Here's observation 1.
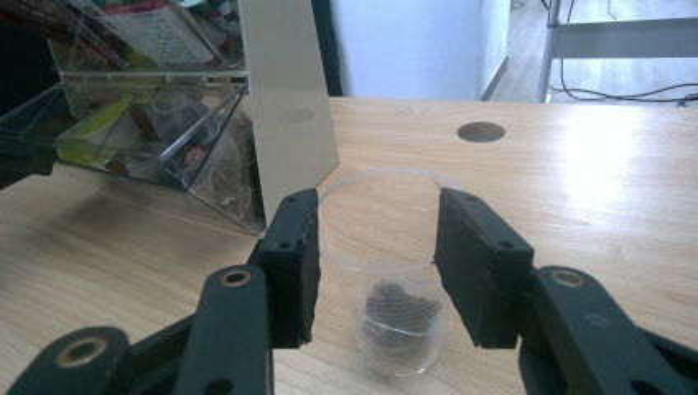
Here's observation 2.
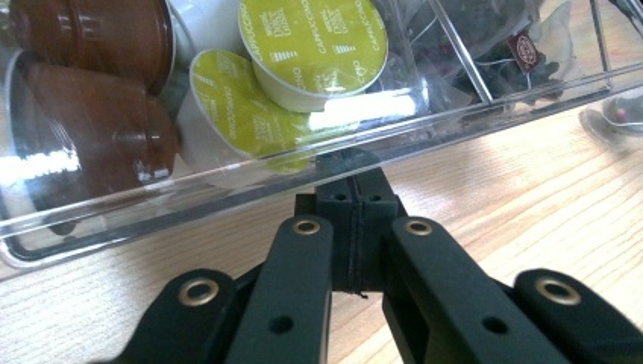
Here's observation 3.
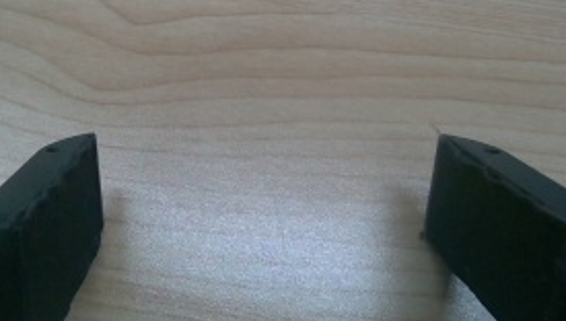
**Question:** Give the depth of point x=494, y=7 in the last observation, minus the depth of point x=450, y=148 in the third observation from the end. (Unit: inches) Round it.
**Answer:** -9 in

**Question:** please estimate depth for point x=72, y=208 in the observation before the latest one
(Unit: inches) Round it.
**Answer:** 3 in

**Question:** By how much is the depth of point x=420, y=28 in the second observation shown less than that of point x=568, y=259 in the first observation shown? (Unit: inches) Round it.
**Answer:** 3 in

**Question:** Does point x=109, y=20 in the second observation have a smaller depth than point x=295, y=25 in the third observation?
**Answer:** yes

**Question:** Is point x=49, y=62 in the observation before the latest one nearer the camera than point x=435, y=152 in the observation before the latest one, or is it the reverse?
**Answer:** point x=49, y=62 in the observation before the latest one

